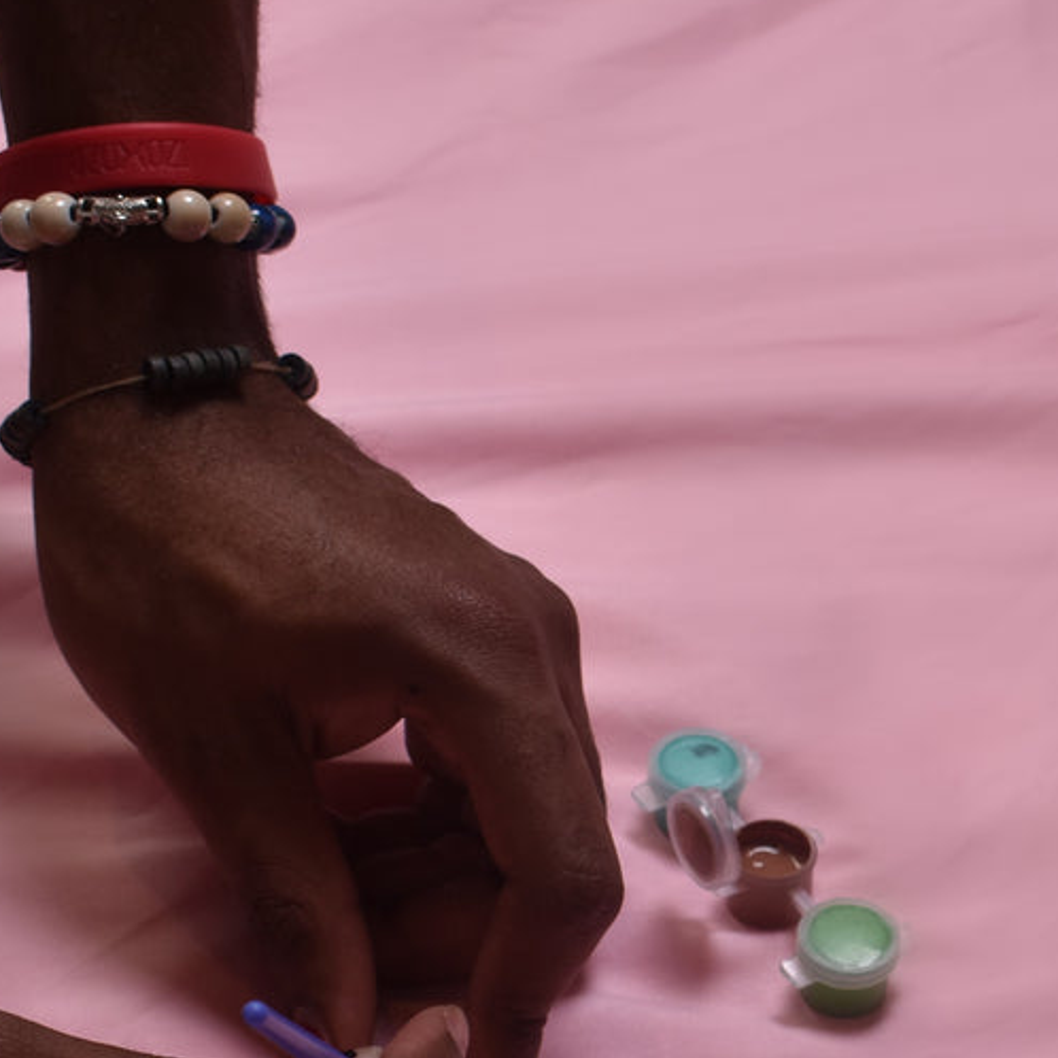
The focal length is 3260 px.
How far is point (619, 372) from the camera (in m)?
0.819
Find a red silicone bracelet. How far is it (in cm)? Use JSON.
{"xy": [128, 162], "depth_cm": 67.0}
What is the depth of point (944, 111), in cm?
90.6
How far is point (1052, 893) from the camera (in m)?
0.710
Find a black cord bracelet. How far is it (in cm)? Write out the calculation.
Location: (162, 387)
Edges: (3, 423), (306, 360)
Apparent span = √((306 - 3)² + (423 - 360)²) = 309 px
Real span ≈ 6.4 cm
Distance = focal length × real span / apparent span = 3260 × 6.4 / 309 = 67.5 cm
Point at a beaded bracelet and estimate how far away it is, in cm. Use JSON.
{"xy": [128, 215], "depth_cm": 66.8}
